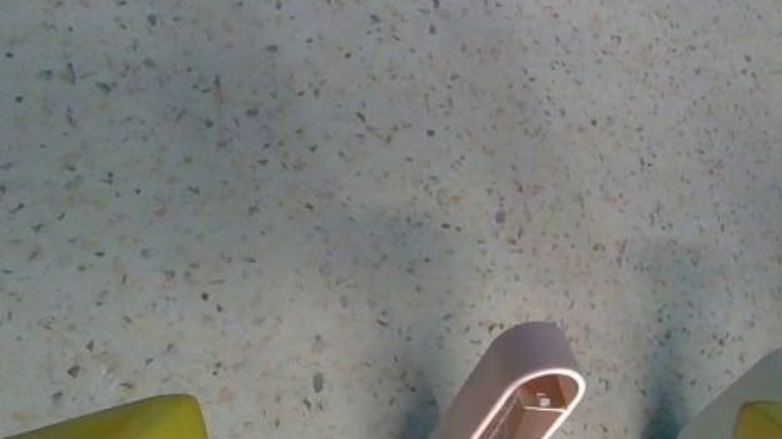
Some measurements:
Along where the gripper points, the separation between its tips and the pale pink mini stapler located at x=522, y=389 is 0.05 metres.
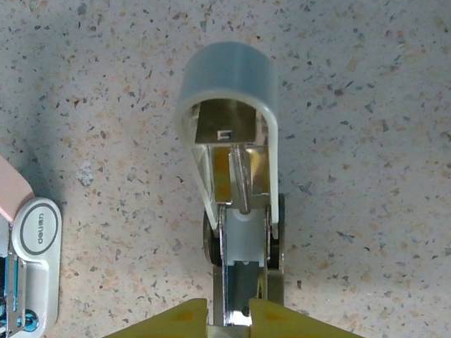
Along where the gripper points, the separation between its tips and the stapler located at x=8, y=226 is 0.04 metres.
